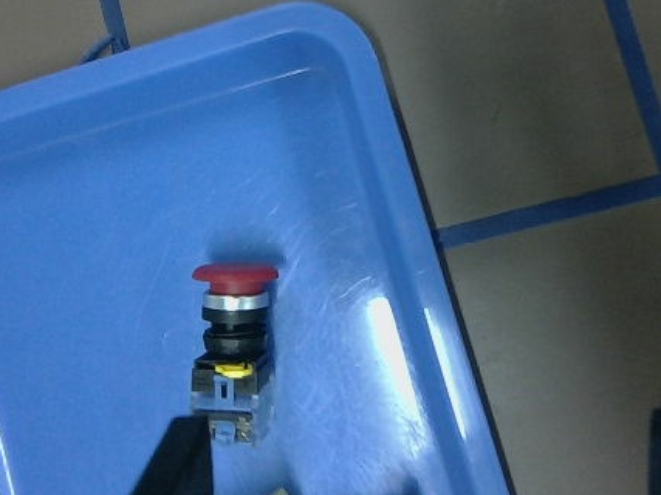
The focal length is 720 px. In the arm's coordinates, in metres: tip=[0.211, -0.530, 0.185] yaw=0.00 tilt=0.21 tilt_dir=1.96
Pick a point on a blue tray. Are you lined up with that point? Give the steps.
Blue tray: pixel (50, 208)
Where the gripper would land: (430, 333)
Offset right in the image ≈ -0.185 m
Offset up in the image ≈ 0.058 m
Image right, in the arm's axes = (cos(yaw), sin(yaw)) = (cos(0.00), sin(0.00)) = (1.000, 0.000)
Image up, in the arm's axes = (-sin(yaw), cos(yaw)) = (0.000, 1.000)
Move = offset right * image right + offset up * image up = -0.185 * (1.000, 0.000) + 0.058 * (0.000, 1.000) = (-0.185, 0.058) m
Goal = tip + move = (0.211, -0.530) + (-0.185, 0.058) = (0.026, -0.472) m
Length of the move = sqrt((-0.185)^2 + 0.058^2) = 0.194 m
Lined up (within 0.02 m)? 0.194 >= 0.02, so no
